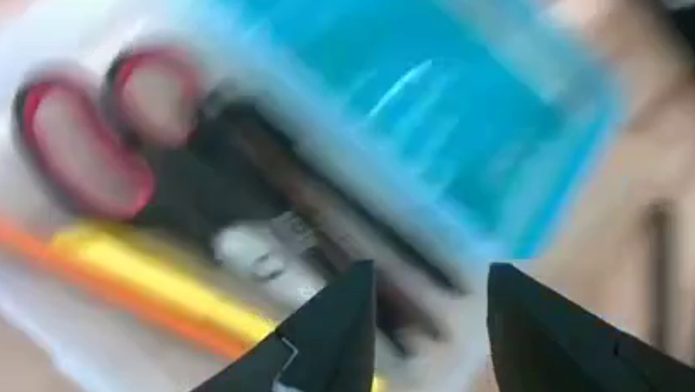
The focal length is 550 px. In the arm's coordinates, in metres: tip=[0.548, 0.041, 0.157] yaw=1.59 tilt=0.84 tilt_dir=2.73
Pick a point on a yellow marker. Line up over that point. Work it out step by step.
Yellow marker: pixel (165, 273)
Going straight down, the gripper lands at: (262, 355)
Error right in the picture ~ -0.042 m
Error up in the picture ~ 0.027 m
Picture right, in the arm's axes = (cos(yaw), sin(yaw)) = (cos(1.59), sin(1.59)) = (-0.019, 1.000)
Picture up, in the arm's axes = (-sin(yaw), cos(yaw)) = (-1.000, -0.019)
Move = error right * picture right + error up * picture up = -0.042 * (-0.019, 1.000) + 0.027 * (-1.000, -0.019) = (-0.026, -0.043) m
Goal = tip + move = (0.548, 0.041) + (-0.026, -0.043) = (0.522, -0.002) m
Distance to move = sqrt((-0.026)**2 + (-0.043)**2) = 0.050 m
Lined up before moving (within 0.02 m)? 0.050 >= 0.02, so no
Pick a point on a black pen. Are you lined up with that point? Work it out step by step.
Black pen: pixel (361, 206)
Going straight down, the gripper lands at: (262, 355)
Error right in the picture ~ 0.035 m
Error up in the picture ~ 0.064 m
Picture right, in the arm's axes = (cos(yaw), sin(yaw)) = (cos(1.59), sin(1.59)) = (-0.019, 1.000)
Picture up, in the arm's axes = (-sin(yaw), cos(yaw)) = (-1.000, -0.019)
Move = error right * picture right + error up * picture up = 0.035 * (-0.019, 1.000) + 0.064 * (-1.000, -0.019) = (-0.065, 0.034) m
Goal = tip + move = (0.548, 0.041) + (-0.065, 0.034) = (0.483, 0.075) m
Distance to move = sqrt((-0.065)**2 + 0.034**2) = 0.073 m
Lined up (within 0.02 m)? 0.073 >= 0.02, so no
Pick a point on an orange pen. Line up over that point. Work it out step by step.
Orange pen: pixel (89, 273)
Going straight down, the gripper lands at: (262, 355)
Error right in the picture ~ -0.069 m
Error up in the picture ~ 0.024 m
Picture right, in the arm's axes = (cos(yaw), sin(yaw)) = (cos(1.59), sin(1.59)) = (-0.019, 1.000)
Picture up, in the arm's axes = (-sin(yaw), cos(yaw)) = (-1.000, -0.019)
Move = error right * picture right + error up * picture up = -0.069 * (-0.019, 1.000) + 0.024 * (-1.000, -0.019) = (-0.023, -0.069) m
Goal = tip + move = (0.548, 0.041) + (-0.023, -0.069) = (0.525, -0.028) m
Distance to move = sqrt((-0.023)**2 + (-0.069)**2) = 0.073 m
Lined up before moving (within 0.02 m)? 0.073 >= 0.02, so no
